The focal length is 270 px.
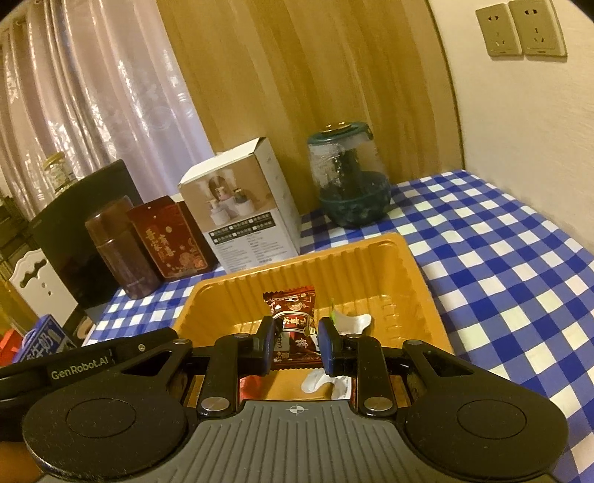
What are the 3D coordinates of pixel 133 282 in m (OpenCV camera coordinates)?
(-0.328, 0.051, 0.489)

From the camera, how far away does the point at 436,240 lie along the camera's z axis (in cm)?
36.8

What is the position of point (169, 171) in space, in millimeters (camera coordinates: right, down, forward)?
(-683, -458, 1333)

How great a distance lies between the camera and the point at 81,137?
3.634 feet

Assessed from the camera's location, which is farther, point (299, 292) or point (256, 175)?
point (256, 175)

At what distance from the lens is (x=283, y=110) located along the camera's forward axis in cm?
46.1

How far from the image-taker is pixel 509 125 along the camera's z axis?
12.77 inches

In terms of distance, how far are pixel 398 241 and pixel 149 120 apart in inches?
56.19

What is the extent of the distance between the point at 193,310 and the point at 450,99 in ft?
2.009

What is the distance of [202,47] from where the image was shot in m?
0.381

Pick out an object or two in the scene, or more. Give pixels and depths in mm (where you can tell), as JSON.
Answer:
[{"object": "dark red candy", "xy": [293, 316], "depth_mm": 143}, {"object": "orange plastic tray", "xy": [297, 260], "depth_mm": 327}, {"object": "blue carton", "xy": [41, 338]}]

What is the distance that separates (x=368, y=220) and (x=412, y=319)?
0.247 meters

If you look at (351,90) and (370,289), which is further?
(351,90)

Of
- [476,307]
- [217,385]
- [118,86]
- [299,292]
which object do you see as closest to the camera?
[217,385]

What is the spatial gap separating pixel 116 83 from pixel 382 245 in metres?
1.592

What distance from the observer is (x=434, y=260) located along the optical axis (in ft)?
1.101

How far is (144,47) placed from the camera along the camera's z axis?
0.957 metres

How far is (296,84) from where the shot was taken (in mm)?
436
